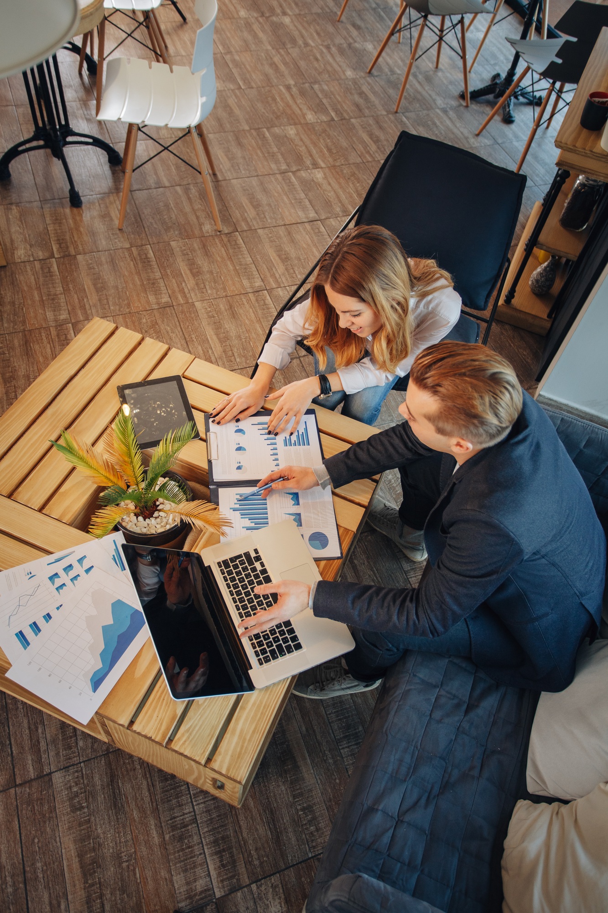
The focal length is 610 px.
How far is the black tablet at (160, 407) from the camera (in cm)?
171.6
